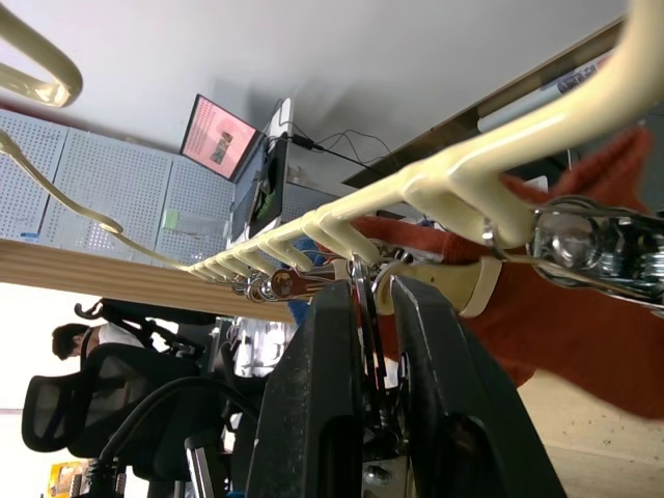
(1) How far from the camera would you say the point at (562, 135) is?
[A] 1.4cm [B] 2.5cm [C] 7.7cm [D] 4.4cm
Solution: C
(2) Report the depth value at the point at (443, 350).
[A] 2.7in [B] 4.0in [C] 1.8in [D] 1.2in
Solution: A
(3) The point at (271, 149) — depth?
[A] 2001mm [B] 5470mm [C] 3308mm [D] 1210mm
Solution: D
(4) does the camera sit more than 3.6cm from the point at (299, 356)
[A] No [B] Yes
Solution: B
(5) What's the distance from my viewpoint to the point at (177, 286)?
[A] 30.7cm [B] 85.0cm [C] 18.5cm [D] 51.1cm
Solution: D
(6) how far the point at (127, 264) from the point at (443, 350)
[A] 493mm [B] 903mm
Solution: A
